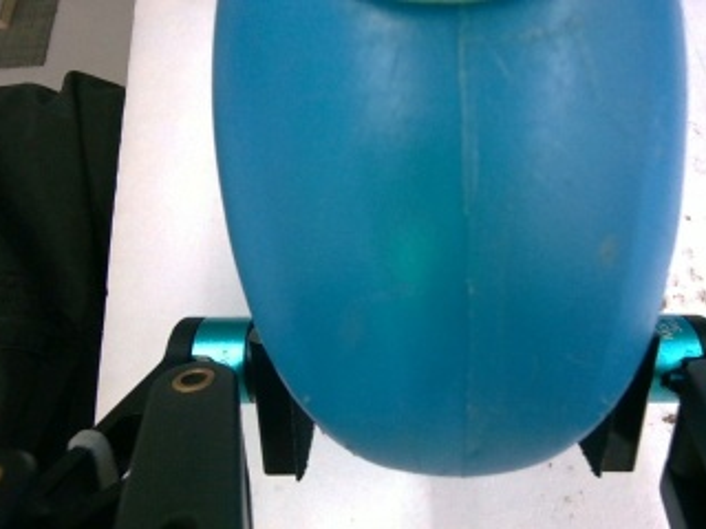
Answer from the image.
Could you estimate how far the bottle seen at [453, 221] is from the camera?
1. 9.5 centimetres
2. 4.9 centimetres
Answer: 2. 4.9 centimetres
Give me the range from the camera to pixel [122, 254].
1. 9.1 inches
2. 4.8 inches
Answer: 1. 9.1 inches
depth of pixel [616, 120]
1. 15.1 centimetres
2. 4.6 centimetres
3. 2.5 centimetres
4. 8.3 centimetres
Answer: 2. 4.6 centimetres
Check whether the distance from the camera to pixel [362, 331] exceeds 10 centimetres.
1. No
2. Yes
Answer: 1. No
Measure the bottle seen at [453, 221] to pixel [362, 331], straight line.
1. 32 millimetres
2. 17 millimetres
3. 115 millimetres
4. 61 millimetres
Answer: 2. 17 millimetres
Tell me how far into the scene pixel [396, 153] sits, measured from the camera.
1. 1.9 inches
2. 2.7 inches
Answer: 1. 1.9 inches
